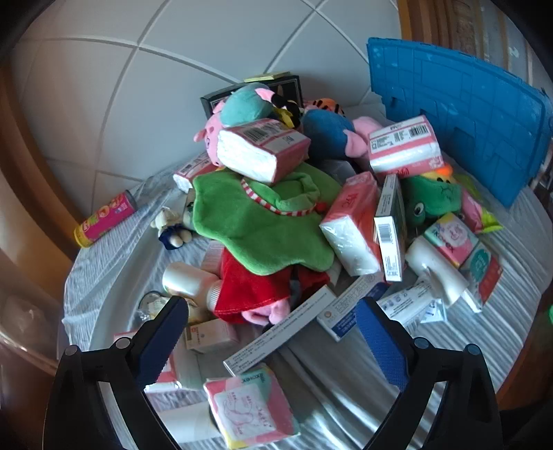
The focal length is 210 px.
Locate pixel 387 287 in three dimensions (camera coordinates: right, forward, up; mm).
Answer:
(145, 235, -63)

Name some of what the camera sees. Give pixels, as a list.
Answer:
- Kotex pack (254, 407)

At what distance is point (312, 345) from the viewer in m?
0.226

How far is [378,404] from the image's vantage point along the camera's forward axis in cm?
16.3

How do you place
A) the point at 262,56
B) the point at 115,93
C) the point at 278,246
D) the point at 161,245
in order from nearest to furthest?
the point at 278,246
the point at 161,245
the point at 115,93
the point at 262,56

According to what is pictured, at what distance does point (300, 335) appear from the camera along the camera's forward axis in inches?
9.29

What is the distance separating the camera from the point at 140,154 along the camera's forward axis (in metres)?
0.581

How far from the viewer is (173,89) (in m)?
0.487

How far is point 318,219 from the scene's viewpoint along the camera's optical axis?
0.257 m

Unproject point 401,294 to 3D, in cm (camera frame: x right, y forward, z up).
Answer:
(14.4, 20.2, -6.5)

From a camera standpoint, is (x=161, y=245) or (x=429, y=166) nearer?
(x=429, y=166)

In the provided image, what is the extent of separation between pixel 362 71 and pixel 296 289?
93.3 cm

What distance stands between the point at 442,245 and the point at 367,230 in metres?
0.134

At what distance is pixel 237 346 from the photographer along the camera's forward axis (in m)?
0.239

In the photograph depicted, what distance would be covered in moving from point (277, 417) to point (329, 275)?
172mm

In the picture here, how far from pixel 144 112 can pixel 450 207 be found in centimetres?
80.0

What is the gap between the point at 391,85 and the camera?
441mm

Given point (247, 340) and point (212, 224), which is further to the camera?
point (247, 340)
